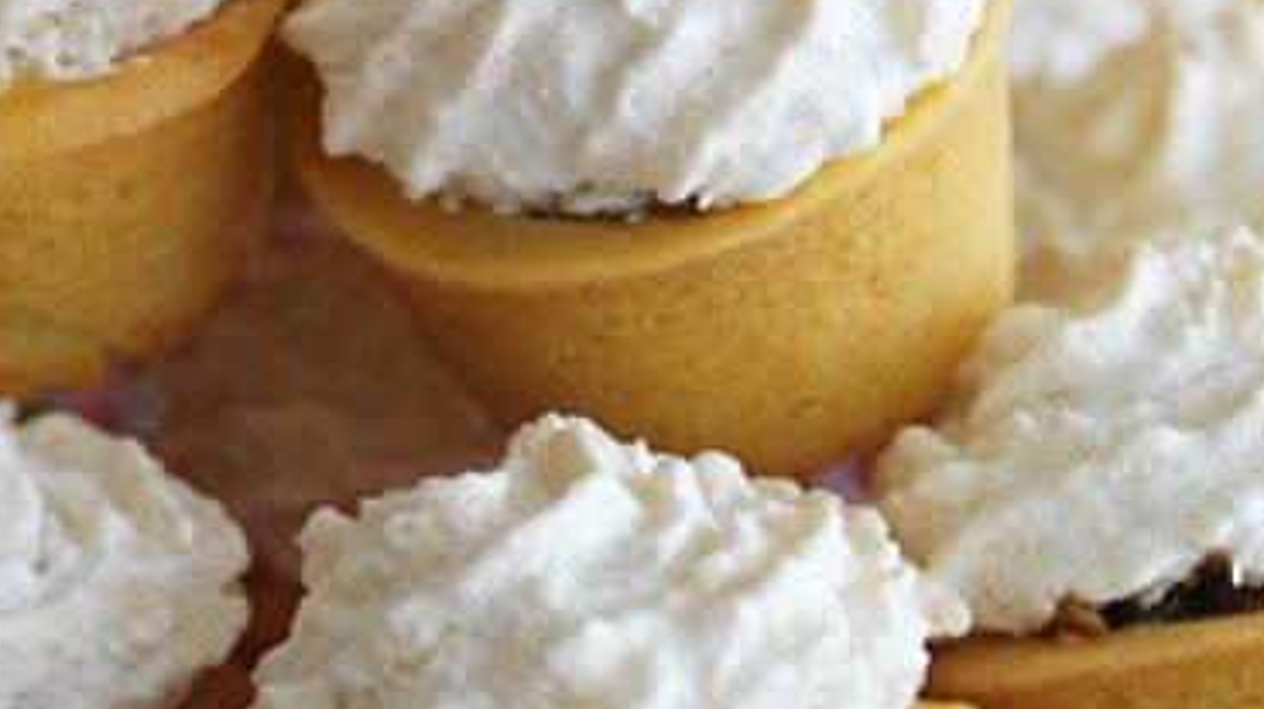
- Please tell me the depth of pixel (471, 220) as seen from the camera.
- 48.6 cm.
- Could you tell me how far apart the browned pastry crust at (724, 282) and pixel (357, 73) really are?
- 2.8 cm.
- How distant is pixel (471, 220) from pixel (1176, 570)?
- 5.2 cm.
- Pixel (1176, 570) is how far from the camera?
- 47.7 cm.
- How far is the browned pastry crust at (724, 282) from where the picture was taken?
- 48.3 cm.
- How far into the scene is pixel (878, 29), counting from the camera?
- 48.2 cm.
- Please report the distance between the lens and pixel (357, 73).
- 48.8 cm.
